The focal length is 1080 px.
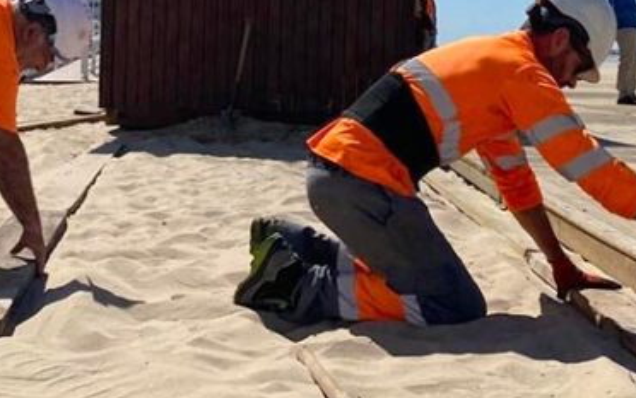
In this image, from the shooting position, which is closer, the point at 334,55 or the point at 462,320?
the point at 462,320

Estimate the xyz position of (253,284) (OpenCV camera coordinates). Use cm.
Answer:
(-25, 33, 422)

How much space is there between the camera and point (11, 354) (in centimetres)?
368

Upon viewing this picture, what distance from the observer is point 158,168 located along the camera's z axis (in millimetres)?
8470

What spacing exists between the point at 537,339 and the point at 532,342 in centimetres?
4

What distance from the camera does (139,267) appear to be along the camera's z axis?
4992 millimetres

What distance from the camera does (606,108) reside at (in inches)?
605

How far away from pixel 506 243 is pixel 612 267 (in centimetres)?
92

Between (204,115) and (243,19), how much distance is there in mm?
1074

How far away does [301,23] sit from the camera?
11.1m

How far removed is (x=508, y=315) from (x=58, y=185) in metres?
3.80

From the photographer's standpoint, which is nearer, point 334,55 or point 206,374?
point 206,374

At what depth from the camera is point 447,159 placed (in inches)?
161

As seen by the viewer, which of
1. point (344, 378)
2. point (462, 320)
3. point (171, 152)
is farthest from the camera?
point (171, 152)

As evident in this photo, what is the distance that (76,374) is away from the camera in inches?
139

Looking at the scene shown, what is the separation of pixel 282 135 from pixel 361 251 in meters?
6.66

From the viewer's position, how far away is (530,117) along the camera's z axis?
379cm

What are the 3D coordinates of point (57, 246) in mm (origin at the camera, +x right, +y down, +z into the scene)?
(-1293, 236, 5387)

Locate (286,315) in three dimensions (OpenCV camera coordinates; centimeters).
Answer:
(-12, 44, 415)

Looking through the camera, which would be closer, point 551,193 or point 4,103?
point 4,103

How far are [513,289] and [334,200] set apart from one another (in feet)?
3.70

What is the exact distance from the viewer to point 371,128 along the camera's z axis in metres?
4.05

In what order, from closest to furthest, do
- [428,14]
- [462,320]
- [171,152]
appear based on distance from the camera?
[462,320] → [171,152] → [428,14]
